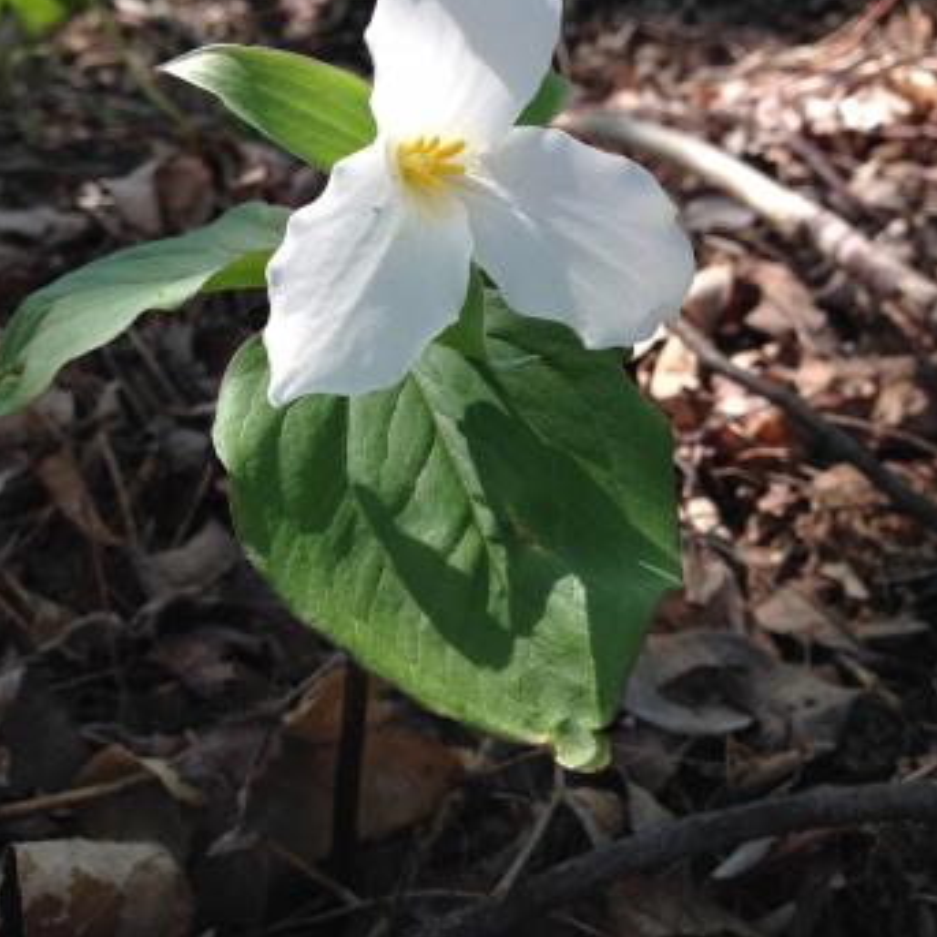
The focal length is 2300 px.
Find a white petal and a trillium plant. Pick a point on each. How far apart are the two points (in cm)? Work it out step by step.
White petal: pixel (361, 282), depth ≈ 48.2 cm
Trillium plant: pixel (430, 351), depth ≈ 54.1 cm
Offset across the image ≈ 2.1 cm
Depth offset = 54.1 - 48.2 = 5.9 cm
Distance = sqrt(offset across the image^2 + depth offset^2) = sqrt(2.1^2 + 5.9^2) = 6.3 cm
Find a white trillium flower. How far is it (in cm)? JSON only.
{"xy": [463, 176], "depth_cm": 51.5}
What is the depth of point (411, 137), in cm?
51.4
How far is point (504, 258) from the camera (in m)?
0.507
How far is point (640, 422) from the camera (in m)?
0.523
